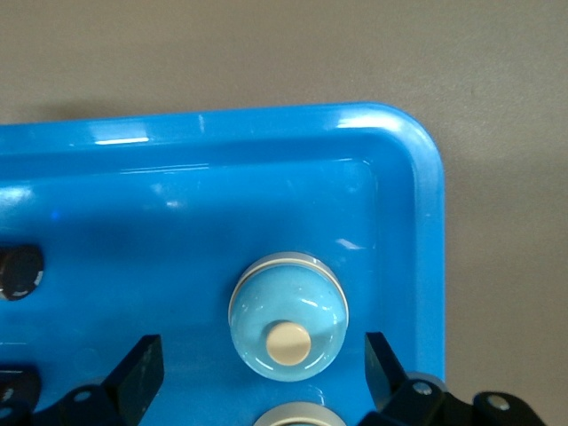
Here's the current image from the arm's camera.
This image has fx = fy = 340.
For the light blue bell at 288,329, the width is 5.9 cm.
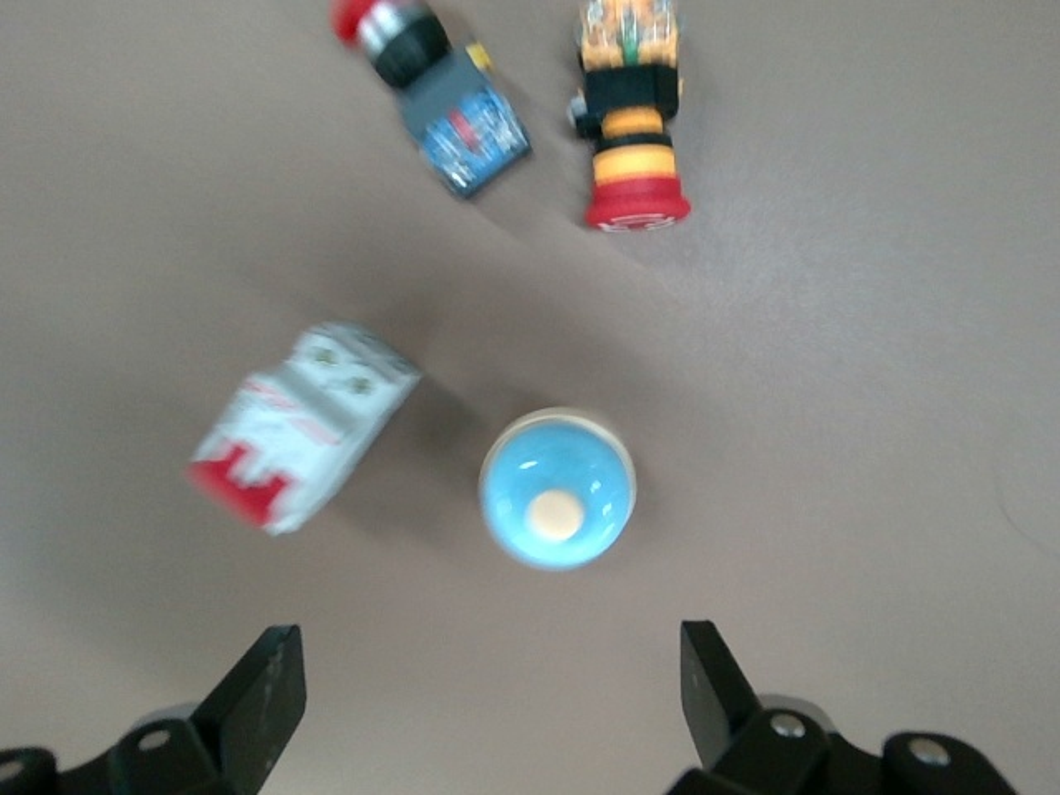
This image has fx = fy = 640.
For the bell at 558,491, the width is 6.3 cm.
